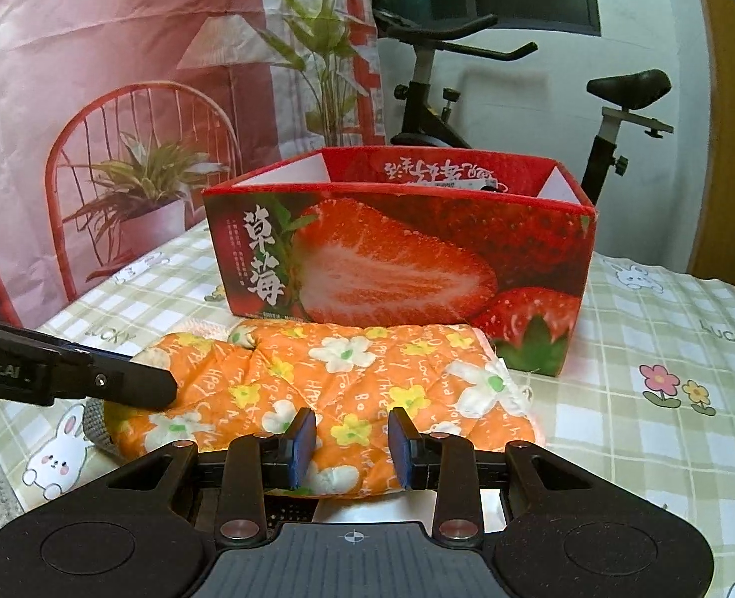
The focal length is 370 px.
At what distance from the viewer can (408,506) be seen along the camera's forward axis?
153mm

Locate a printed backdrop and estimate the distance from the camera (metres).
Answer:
(93,134), 0.466 metres

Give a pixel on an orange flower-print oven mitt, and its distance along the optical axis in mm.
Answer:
[367,378], 173 mm

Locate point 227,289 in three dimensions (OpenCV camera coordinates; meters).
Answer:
(-0.134, -0.011, 0.341)

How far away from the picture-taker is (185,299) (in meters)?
0.397

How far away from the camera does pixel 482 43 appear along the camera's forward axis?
1.073m

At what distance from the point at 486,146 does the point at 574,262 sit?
120.4 centimetres

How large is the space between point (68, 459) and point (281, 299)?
229 mm

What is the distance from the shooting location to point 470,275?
0.241m

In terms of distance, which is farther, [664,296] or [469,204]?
[664,296]

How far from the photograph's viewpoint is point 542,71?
0.992m

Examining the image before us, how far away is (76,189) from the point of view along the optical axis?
472 mm

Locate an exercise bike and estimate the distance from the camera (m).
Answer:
(612, 114), 0.720 m

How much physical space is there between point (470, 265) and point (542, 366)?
0.315 feet

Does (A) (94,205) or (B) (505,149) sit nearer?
(A) (94,205)

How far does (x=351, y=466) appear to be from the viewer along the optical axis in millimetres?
138

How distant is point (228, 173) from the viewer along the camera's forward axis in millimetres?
721

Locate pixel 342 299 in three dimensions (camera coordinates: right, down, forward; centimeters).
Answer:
(-1.9, 0.1, 29.2)

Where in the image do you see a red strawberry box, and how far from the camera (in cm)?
(397, 254), 25.5 cm

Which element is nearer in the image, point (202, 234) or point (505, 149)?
point (202, 234)

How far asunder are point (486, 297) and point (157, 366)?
0.203m
